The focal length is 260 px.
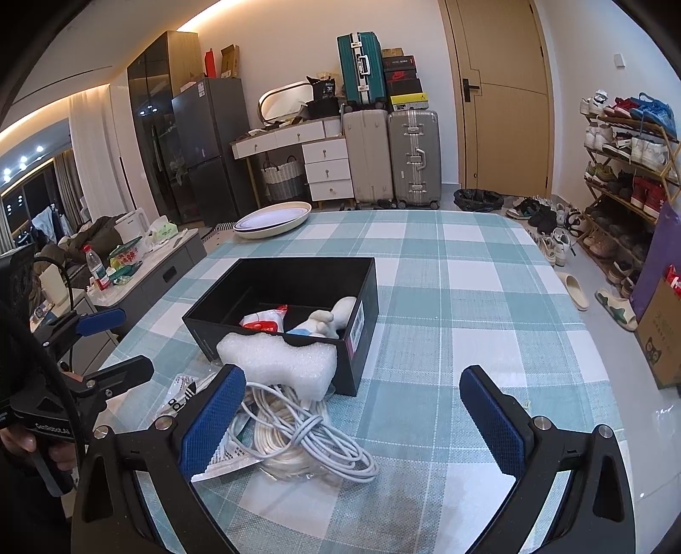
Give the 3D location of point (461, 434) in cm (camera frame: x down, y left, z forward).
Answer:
(11.2, -8.7, 17.7)

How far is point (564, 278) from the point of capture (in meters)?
0.897

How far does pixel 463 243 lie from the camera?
42.7 centimetres

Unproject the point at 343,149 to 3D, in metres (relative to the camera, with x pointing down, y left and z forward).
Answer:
(-1.042, 0.071, 1.673)

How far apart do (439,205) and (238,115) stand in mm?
1980

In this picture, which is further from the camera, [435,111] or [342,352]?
[435,111]

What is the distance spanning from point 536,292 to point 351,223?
0.390 metres

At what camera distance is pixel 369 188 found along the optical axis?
181.7 centimetres

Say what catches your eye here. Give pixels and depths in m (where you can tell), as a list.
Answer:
- red-and-white packet (262,322): 0.283 m
- white plush toy (330,318): 0.258 m
- white foam block (277,358): 0.170 m
- black box (366,294): 0.237 m
- low side table (161,260): 0.847 m
- shallow white dish (273,220)

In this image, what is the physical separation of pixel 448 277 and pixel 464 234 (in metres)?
0.158

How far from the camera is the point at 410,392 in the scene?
21.9 cm

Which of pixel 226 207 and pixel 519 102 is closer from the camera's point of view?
pixel 519 102

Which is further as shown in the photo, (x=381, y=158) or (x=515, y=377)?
(x=381, y=158)

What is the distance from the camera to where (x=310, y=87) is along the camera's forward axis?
168.6 cm

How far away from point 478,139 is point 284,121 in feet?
5.248

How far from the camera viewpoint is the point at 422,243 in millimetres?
438

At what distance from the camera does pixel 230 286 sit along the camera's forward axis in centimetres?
29.2

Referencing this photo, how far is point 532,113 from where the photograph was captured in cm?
142.0
